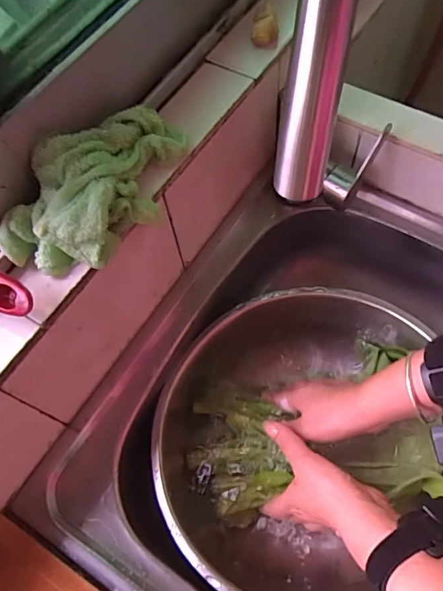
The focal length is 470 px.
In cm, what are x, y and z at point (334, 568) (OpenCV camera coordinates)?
(11.5, 27.7, 46.3)

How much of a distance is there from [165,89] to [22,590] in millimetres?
454

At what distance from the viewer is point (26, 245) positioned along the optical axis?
0.360m

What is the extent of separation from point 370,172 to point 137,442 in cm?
40.0

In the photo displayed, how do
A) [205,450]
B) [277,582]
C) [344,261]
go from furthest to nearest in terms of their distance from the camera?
[344,261] > [205,450] > [277,582]

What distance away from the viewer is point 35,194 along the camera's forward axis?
363mm

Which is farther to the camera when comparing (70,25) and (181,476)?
(181,476)

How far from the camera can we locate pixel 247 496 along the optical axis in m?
0.481

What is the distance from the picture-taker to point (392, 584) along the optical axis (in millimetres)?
302

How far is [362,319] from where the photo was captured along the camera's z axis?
0.571 meters

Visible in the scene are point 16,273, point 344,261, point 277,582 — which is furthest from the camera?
point 344,261

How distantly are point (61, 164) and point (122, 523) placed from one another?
1.021ft

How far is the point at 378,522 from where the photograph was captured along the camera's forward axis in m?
0.340

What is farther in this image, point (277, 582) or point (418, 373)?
point (277, 582)

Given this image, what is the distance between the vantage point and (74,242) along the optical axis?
0.348 meters

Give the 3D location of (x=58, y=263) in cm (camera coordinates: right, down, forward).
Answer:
(-12.3, -2.4, 35.7)

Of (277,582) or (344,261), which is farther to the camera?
(344,261)

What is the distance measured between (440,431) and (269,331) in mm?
243

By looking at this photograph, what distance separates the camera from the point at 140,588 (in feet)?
1.277

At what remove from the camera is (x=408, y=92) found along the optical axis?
3.421ft

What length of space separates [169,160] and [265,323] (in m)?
0.242

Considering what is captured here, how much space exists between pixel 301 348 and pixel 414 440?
0.164 metres

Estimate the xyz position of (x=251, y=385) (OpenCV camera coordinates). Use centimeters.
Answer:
(3.7, 11.0, 56.2)
